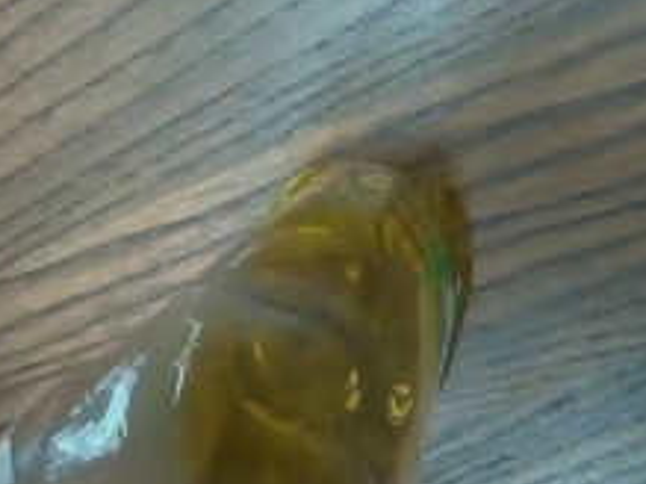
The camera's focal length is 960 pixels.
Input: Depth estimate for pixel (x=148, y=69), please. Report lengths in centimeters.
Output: about 20.7 cm
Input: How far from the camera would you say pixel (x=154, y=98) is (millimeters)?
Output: about 209 mm
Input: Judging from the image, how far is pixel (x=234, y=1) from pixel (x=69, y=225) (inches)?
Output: about 2.6 in
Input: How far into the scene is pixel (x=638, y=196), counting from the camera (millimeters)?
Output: about 193 mm
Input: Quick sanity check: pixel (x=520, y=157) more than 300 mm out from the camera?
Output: nope
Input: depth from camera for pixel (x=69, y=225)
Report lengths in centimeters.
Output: about 22.1 cm
